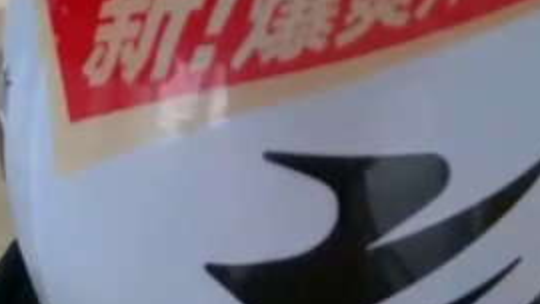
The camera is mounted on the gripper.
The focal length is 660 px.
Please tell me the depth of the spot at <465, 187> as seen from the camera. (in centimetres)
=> 6.4cm
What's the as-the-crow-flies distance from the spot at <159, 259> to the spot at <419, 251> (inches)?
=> 1.0in
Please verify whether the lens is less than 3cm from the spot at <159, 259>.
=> no
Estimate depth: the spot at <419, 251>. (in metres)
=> 0.064m
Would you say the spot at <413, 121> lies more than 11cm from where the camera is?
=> no
